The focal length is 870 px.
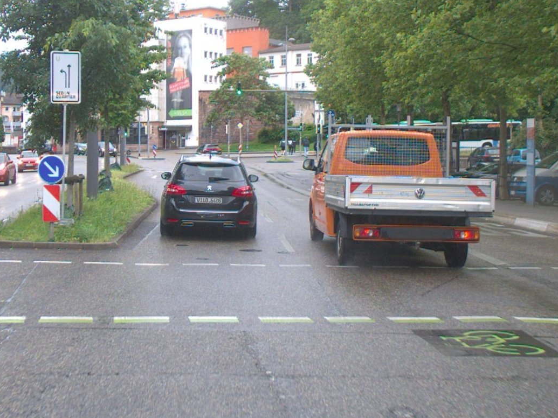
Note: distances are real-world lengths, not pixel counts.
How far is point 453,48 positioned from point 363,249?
69.7 feet

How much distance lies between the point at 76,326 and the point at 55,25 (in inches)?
397

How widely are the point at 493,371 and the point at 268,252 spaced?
298 inches

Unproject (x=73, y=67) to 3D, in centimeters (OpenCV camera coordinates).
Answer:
(-344, -227, 1427)

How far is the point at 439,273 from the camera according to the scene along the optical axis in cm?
1183

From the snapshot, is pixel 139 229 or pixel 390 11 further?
pixel 390 11

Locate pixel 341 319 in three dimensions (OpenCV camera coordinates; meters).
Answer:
(0.59, 1.01, 8.54)

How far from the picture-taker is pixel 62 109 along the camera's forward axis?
54.4 ft

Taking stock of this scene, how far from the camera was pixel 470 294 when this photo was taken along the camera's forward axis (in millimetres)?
10449

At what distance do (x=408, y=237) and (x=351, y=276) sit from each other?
0.87 meters

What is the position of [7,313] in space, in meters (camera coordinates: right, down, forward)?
(-2.61, 0.96, 8.26)

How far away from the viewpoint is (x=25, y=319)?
8.01 meters

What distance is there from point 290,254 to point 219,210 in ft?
5.81

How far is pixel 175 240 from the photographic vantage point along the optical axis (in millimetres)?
15400

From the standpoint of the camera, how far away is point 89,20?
1391 cm

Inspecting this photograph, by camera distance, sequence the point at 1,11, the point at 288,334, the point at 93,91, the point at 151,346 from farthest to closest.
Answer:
the point at 93,91, the point at 1,11, the point at 288,334, the point at 151,346

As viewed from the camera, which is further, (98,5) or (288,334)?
(98,5)

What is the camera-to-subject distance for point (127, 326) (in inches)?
307

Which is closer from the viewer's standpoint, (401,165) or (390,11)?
(401,165)

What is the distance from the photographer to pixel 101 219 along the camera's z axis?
15607 millimetres

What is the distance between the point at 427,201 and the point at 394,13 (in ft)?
67.9

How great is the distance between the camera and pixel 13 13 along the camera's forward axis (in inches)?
603

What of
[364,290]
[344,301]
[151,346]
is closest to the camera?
[151,346]
